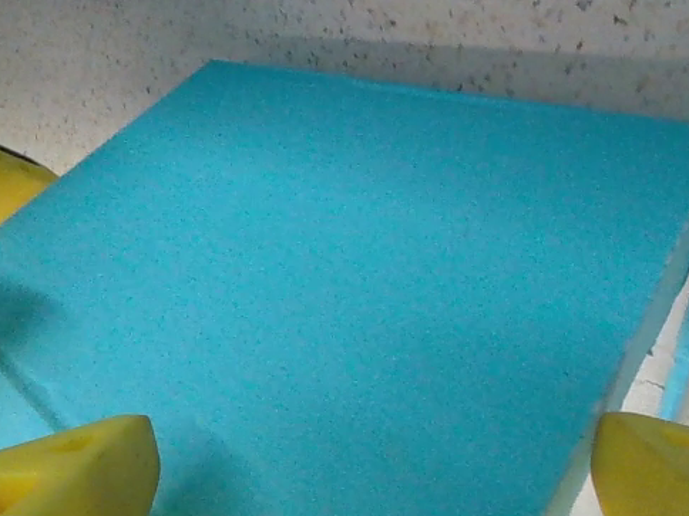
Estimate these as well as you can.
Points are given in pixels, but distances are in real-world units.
What distance is there between pixel (254, 326) and pixel (292, 297)?
Answer:
0.4 in
What's the range from the camera to pixel (96, 41)?
Answer:
13.7 in
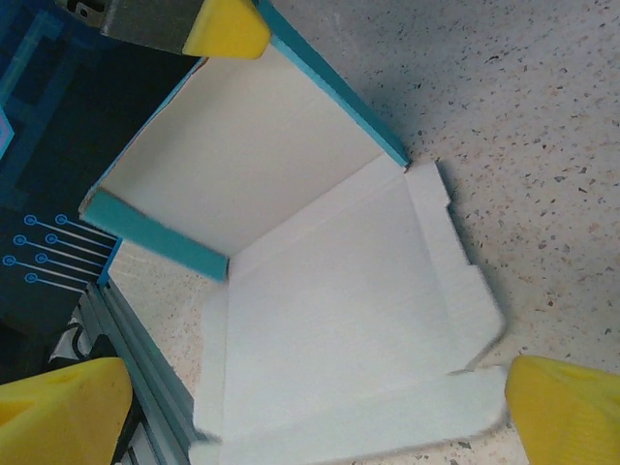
What distance is there between pixel (461, 412) and pixel (276, 303)?
Answer:
6.2 in
What's the range from the camera to pixel (238, 174)?
Answer:
11.1 in
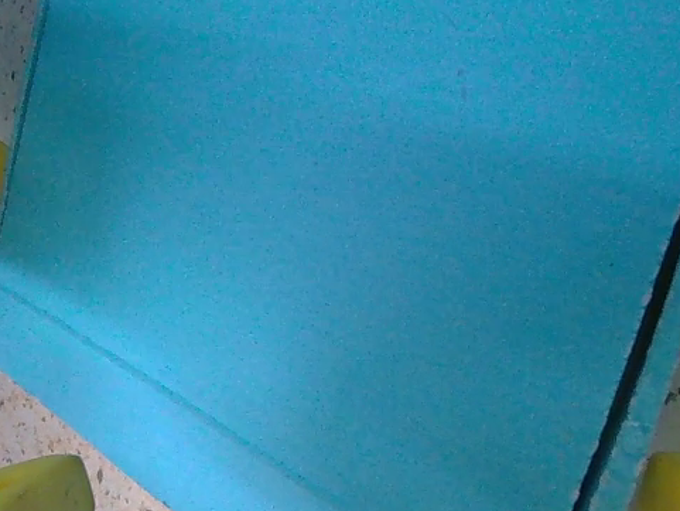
What distance is there between pixel (156, 204) and pixel (509, 135)?
Answer:
3.6 in
What's the range from the camera to pixel (106, 319)?
Answer:
6.1 in
